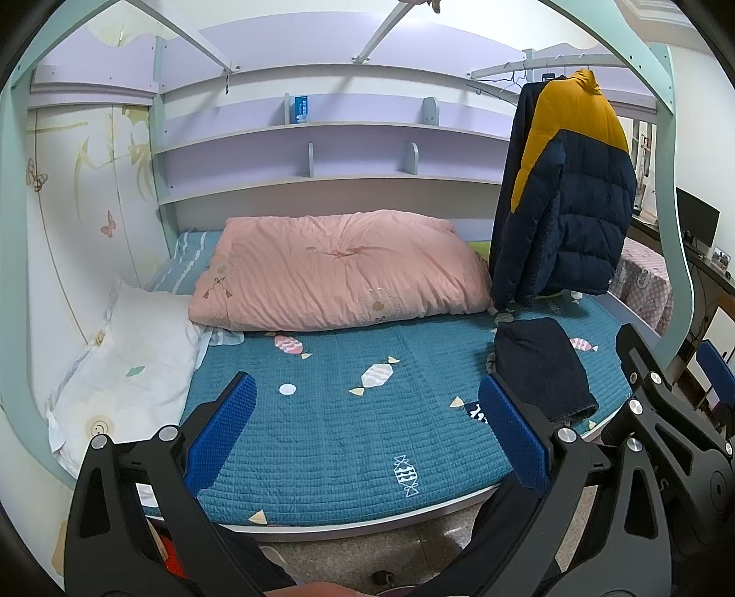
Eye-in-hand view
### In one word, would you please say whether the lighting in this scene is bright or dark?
Bright

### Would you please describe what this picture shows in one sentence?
A gripper's dark jaws with blue pads are in front of a bed with a teal quilted cover, a folded pink duvet and a white pillow, with shelves above it and clothes hanging on the right.

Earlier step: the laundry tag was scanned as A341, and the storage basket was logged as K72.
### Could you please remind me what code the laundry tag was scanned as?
Laundry tag A341

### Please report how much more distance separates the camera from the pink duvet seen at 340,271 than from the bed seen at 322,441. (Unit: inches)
10.3 inches.

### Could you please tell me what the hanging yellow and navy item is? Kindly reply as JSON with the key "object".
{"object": "jacket"}

